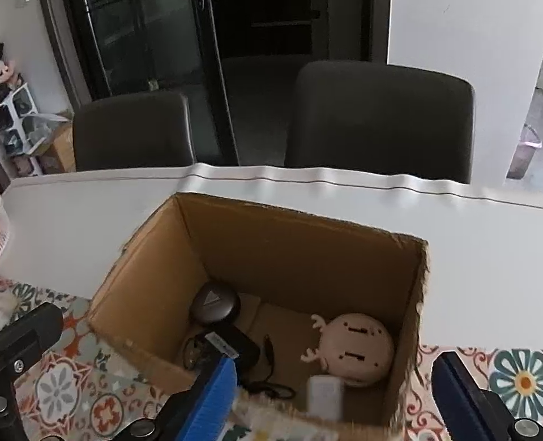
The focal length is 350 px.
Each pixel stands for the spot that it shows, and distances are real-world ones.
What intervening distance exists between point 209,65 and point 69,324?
135.3cm

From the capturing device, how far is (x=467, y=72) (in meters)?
1.099

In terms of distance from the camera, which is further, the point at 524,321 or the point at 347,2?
the point at 347,2

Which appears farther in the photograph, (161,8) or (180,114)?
(161,8)

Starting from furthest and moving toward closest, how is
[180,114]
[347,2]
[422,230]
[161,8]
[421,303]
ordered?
[161,8], [347,2], [180,114], [422,230], [421,303]

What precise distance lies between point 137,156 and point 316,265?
0.562m

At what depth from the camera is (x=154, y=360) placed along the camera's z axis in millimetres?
205

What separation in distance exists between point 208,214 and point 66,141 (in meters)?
1.808

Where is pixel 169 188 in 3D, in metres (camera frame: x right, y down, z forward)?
(-0.184, -0.059, 0.609)

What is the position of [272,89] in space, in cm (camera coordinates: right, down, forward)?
(-2.6, -104.9, 265.8)

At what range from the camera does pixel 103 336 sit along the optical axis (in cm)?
23.3

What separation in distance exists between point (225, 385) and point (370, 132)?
2.135 ft

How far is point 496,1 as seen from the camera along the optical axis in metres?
0.865

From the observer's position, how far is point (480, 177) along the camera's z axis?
140.5 centimetres

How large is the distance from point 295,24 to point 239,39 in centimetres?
57.1

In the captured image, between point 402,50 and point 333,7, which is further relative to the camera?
point 333,7

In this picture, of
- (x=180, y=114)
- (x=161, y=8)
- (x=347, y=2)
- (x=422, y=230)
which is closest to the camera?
(x=422, y=230)

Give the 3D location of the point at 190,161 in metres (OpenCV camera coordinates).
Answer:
(-0.164, -0.121, 0.685)

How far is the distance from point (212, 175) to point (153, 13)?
125.2 cm

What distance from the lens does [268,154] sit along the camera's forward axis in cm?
195.8

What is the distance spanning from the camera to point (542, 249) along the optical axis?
0.395 m

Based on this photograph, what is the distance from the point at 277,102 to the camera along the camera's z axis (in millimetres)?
2460

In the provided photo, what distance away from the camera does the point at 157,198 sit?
1.946 ft
